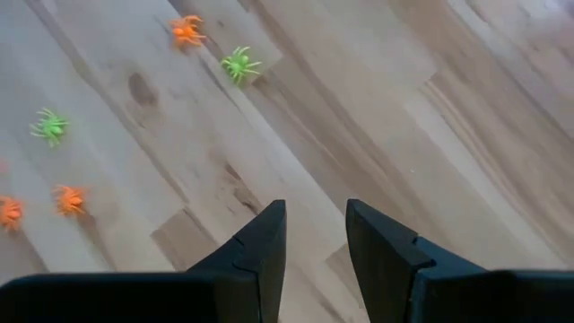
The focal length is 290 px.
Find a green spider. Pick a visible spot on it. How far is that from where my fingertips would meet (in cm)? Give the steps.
Where the fingertips would meet: at (321, 211), depth ~ 10.9 cm
Green spider: at (48, 128), depth ~ 24.7 cm
Forward = object depth - fingertip depth = 24.7 - 10.9 = 13.8 cm
Right of the fingertips ~ -22.1 cm
Down from the fingertips ~ -4.7 cm
Distance = sqrt(forward**2 + right**2 + down**2) = sqrt(13.8**2 + (-22.1)**2 + (-4.7)**2) = 26.5 cm
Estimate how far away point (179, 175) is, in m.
0.236
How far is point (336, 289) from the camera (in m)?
0.220
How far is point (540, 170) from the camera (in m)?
0.210
